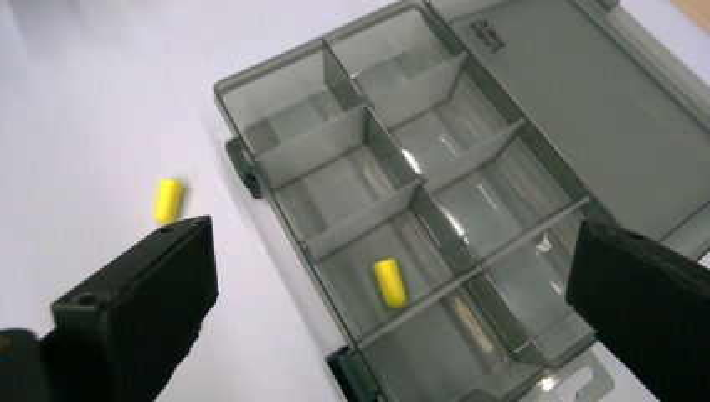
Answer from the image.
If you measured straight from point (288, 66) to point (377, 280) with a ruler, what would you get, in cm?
About 12.7 cm
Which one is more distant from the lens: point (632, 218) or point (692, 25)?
Point (692, 25)
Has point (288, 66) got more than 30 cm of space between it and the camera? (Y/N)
N
